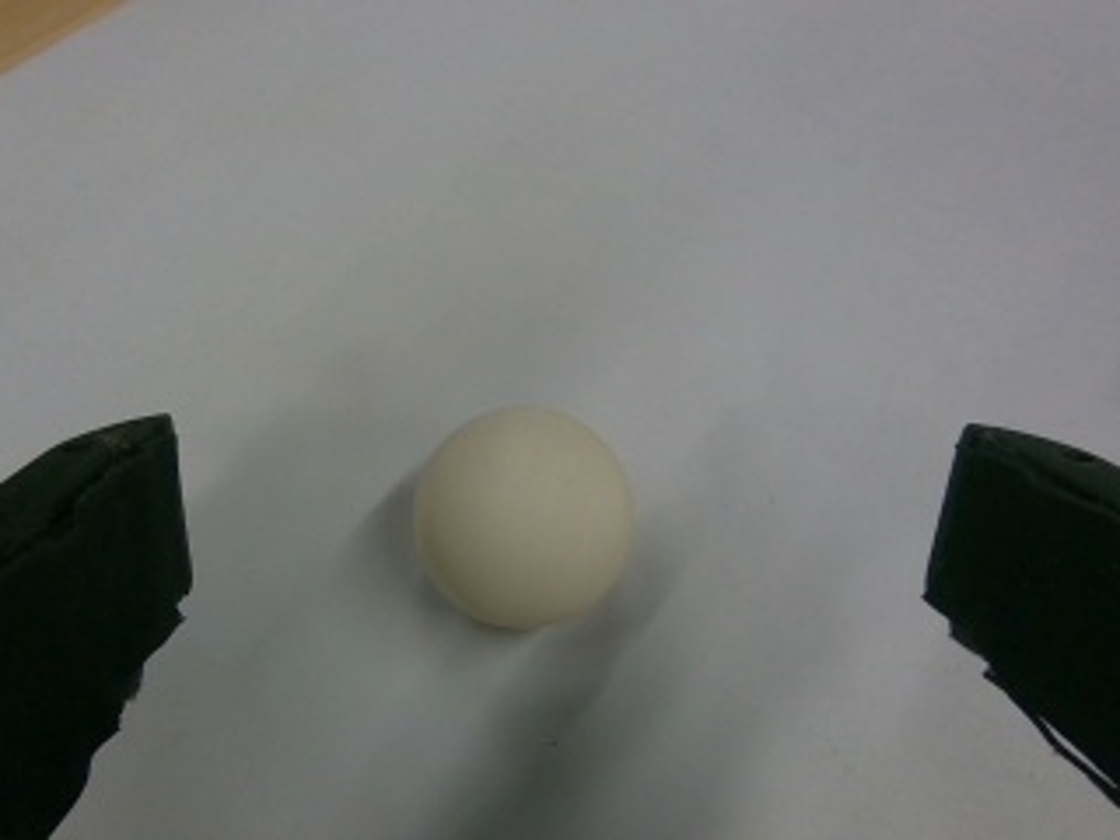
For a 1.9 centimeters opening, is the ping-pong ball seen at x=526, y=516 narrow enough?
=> No.
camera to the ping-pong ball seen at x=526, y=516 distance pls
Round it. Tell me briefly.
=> The ping-pong ball seen at x=526, y=516 lies at roughly 12 centimeters from the camera.
